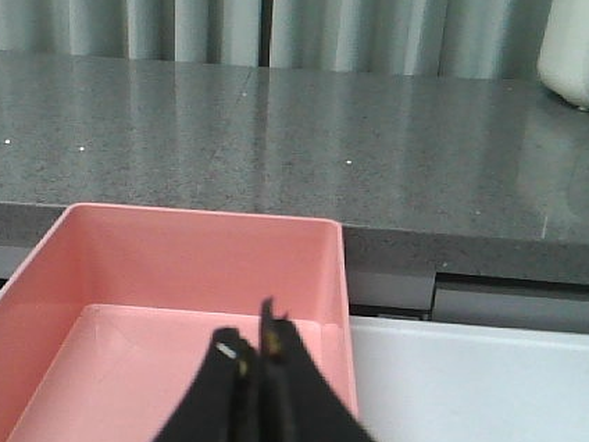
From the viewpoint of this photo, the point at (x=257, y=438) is 10.1 centimetres away.
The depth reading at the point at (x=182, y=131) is 83.0 centimetres.
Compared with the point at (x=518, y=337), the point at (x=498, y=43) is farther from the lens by 51.7 centimetres.
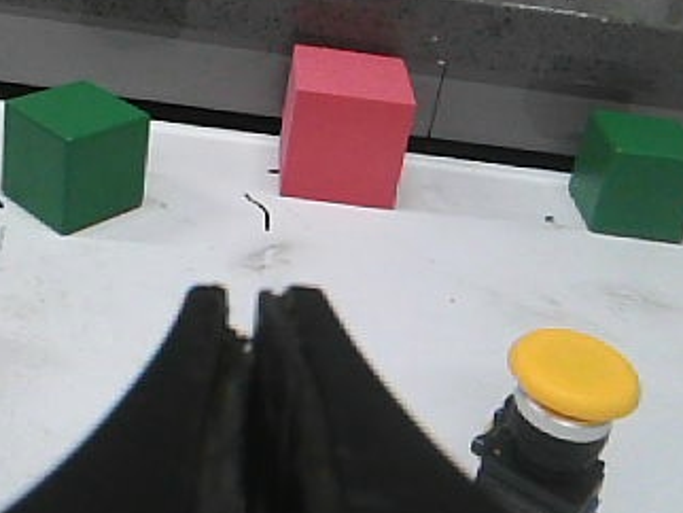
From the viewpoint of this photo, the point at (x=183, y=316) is 11.5 centimetres away.
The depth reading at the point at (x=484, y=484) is 32.8 centimetres.
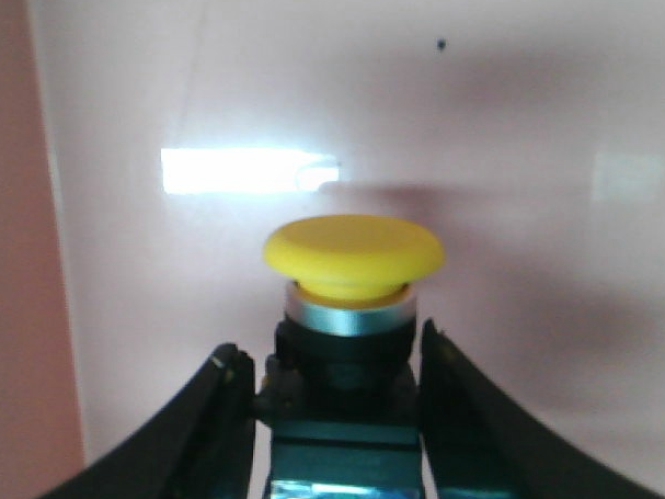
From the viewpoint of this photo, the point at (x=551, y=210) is 18.8 centimetres away.
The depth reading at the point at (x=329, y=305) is 11.0 centimetres.
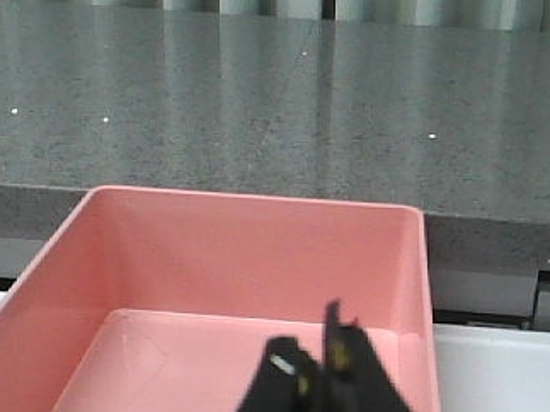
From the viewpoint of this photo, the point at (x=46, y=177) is 65.1 centimetres away.
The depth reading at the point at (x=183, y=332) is 62.7 centimetres.
